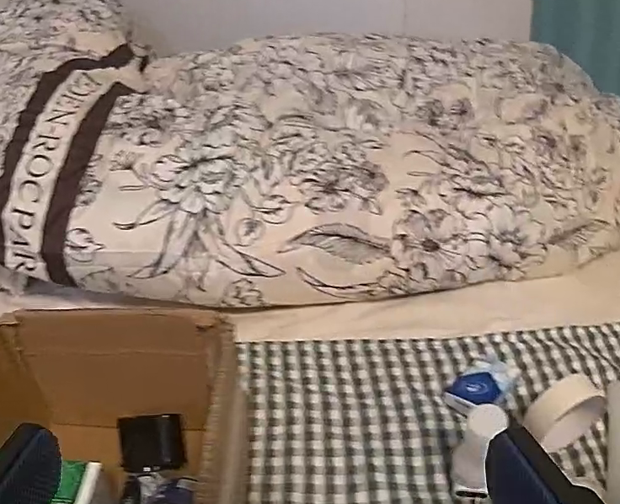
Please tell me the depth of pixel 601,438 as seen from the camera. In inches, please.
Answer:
17.6 in.
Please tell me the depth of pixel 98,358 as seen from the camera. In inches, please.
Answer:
16.8 in.
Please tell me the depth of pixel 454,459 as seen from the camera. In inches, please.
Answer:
16.3 in.
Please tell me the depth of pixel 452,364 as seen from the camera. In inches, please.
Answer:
21.8 in.
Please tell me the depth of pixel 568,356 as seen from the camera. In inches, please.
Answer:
21.0 in.
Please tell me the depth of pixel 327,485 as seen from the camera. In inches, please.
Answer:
16.8 in.
